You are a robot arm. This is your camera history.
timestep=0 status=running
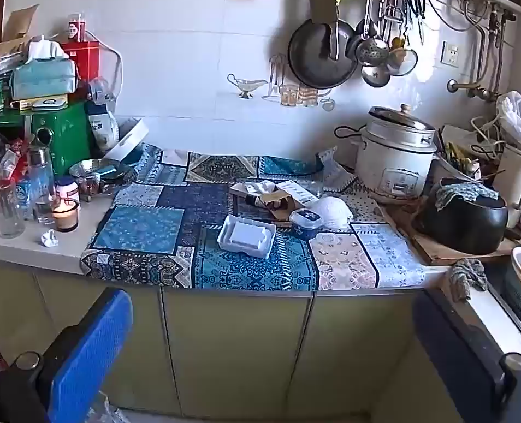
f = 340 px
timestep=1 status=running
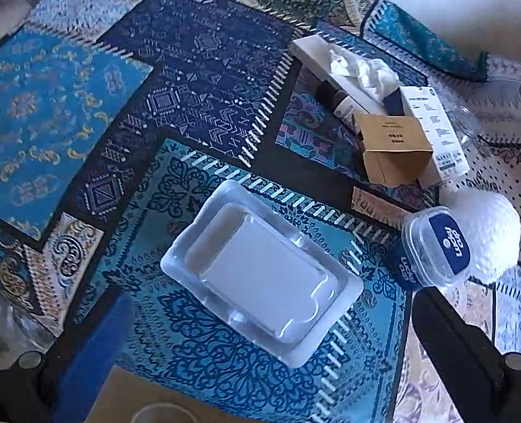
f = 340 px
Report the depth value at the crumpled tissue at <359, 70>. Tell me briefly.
Maybe 353 millimeters.
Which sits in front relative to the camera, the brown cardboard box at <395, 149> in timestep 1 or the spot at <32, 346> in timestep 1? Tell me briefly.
Pretty sure it's the brown cardboard box at <395, 149> in timestep 1.
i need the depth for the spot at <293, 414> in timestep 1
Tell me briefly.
It's about 219 millimeters away.
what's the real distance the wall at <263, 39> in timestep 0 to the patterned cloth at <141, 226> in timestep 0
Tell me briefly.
Estimated: 714 millimeters.
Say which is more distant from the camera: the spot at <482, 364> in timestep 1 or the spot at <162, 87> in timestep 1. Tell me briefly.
That's the spot at <162, 87> in timestep 1.
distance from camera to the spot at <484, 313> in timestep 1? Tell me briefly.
Estimated at 309 millimeters.
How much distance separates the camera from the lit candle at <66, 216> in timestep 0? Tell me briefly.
Approximately 724 millimeters.
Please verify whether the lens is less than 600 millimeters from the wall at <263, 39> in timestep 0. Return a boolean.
false
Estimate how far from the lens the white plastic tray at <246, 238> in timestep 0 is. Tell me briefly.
The camera is 733 millimeters from the white plastic tray at <246, 238> in timestep 0.
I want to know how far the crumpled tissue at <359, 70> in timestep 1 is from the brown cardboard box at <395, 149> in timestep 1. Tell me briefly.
They're about 135 millimeters apart.
